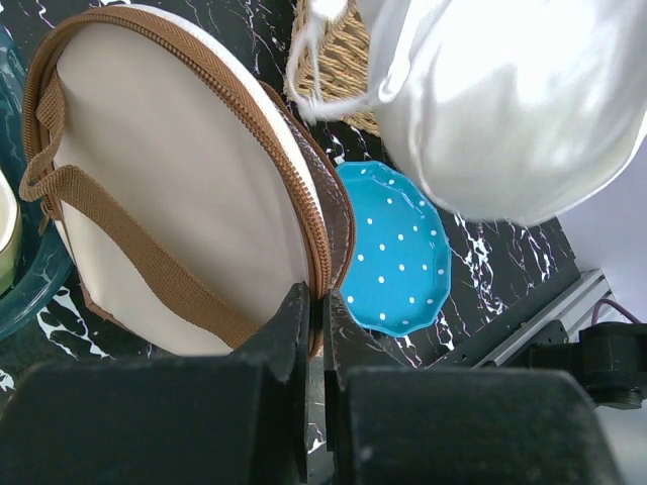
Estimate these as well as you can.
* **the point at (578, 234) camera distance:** 0.716 metres
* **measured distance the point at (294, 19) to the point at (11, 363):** 0.461 metres
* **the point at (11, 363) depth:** 0.256 metres
